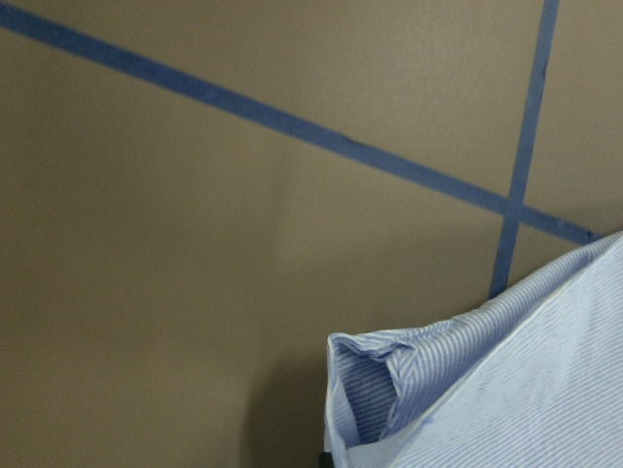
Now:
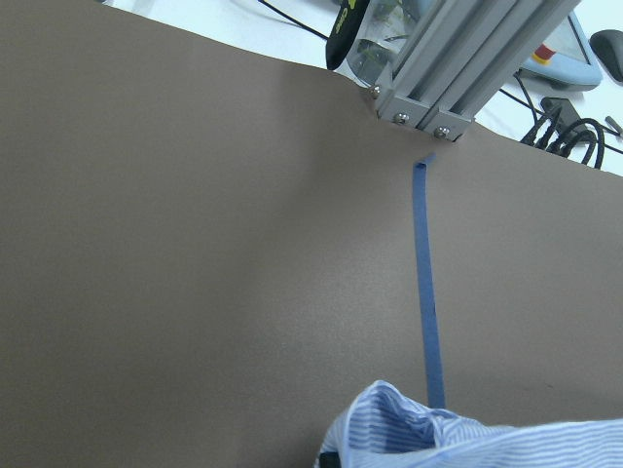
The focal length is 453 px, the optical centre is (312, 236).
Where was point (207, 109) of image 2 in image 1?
out of view
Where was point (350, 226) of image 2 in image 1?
out of view
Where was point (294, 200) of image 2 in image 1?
out of view
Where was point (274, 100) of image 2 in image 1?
out of view
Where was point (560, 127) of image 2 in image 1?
out of view
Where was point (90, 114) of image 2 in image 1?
out of view
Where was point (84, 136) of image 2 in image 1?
out of view
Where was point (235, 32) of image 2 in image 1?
out of view
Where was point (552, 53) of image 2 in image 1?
out of view
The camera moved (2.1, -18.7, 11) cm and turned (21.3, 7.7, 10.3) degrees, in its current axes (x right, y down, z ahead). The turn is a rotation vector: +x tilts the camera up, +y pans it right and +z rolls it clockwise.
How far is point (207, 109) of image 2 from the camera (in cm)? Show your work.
Match in image 1: out of view, so can't triangulate
Depth by eye ≈ 26.8 cm
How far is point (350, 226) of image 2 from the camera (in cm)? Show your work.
Match in image 1: out of view, so can't triangulate
Depth by eye ≈ 26.4 cm
